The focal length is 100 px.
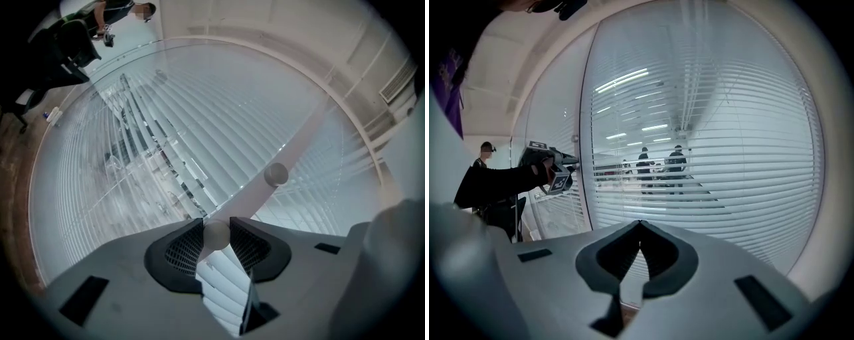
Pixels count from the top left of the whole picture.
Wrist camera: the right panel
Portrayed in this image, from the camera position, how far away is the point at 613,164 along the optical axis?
1.068ft

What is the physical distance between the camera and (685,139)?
0.25 metres

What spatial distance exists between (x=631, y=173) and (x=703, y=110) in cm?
27.3

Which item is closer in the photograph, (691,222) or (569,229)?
(691,222)

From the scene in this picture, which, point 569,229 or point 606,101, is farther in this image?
point 569,229

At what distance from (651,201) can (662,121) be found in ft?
0.76

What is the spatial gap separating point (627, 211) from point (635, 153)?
0.19 meters

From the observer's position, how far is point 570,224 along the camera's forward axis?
18.38 inches

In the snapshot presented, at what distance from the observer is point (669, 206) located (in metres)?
0.27

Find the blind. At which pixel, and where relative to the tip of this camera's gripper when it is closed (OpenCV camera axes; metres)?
[714,166], offset (0.193, -0.064, 0.120)

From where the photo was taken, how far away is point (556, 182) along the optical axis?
20.4cm

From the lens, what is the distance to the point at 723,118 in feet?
0.68

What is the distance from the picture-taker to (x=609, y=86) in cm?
30.8

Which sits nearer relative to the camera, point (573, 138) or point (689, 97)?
point (689, 97)

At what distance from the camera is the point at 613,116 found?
1.028ft

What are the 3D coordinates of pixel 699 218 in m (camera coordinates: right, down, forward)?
(0.161, 0.135, 0.242)

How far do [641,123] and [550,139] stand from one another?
571mm

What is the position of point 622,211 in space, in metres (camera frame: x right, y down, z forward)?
(-0.066, 0.137, 0.326)
